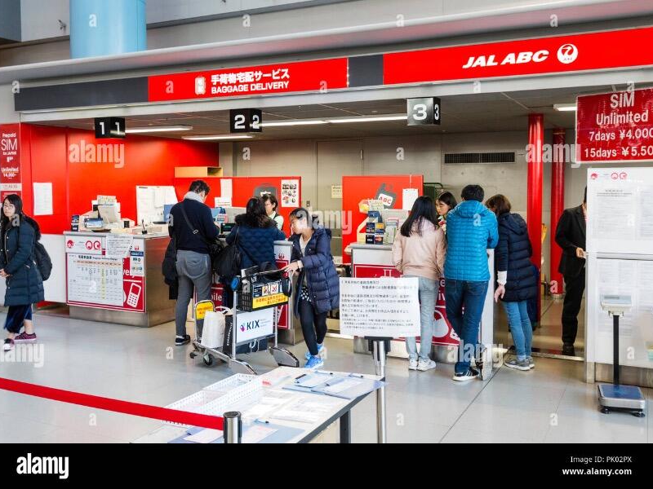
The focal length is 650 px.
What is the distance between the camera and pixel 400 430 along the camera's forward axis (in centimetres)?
439

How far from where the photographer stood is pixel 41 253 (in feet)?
21.8

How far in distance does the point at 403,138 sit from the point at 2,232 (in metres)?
7.04

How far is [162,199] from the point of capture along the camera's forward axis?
11.4 m

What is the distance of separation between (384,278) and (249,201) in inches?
106

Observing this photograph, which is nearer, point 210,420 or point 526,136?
point 210,420

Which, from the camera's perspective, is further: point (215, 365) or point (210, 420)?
point (215, 365)

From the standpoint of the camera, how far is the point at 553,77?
5531 mm

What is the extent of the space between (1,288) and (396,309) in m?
7.02

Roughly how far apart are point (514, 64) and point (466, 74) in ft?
1.39

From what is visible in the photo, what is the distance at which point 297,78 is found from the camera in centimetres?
662

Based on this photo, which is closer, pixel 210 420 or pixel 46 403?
pixel 210 420

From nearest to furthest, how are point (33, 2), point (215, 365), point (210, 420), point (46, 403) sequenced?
1. point (210, 420)
2. point (46, 403)
3. point (215, 365)
4. point (33, 2)

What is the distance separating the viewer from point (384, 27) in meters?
5.63

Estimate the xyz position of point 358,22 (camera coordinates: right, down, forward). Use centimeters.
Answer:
(32, -222, 649)

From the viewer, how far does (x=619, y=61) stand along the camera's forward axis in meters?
5.15

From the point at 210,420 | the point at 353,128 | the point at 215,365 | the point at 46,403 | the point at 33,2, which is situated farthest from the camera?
the point at 353,128

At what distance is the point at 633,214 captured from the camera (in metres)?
5.24

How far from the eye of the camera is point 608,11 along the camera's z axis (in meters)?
4.94

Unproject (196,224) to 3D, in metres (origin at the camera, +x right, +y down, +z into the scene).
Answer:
(-1.31, -0.20, 6.54)

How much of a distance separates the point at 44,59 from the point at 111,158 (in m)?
2.01

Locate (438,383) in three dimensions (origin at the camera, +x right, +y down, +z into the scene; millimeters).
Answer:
(949, 1177, 5508)

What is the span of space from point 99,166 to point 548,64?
6993mm
